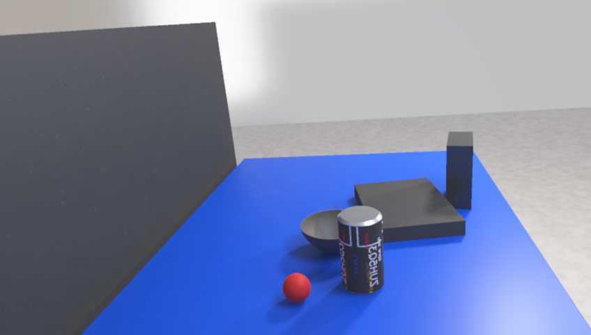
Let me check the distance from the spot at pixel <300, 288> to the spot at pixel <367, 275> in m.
0.10 meters
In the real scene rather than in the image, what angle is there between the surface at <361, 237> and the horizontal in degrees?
90 deg
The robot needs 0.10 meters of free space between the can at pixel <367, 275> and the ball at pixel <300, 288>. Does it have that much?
no
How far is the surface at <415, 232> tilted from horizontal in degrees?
90 deg
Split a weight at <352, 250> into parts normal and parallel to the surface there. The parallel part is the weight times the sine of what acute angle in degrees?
90 deg
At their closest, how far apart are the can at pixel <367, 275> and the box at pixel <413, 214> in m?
0.10 meters
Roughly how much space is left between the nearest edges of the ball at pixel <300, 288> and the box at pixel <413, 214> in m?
0.18 meters
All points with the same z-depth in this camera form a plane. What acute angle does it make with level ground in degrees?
72 deg
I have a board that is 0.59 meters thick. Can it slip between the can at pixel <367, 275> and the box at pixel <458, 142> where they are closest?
no
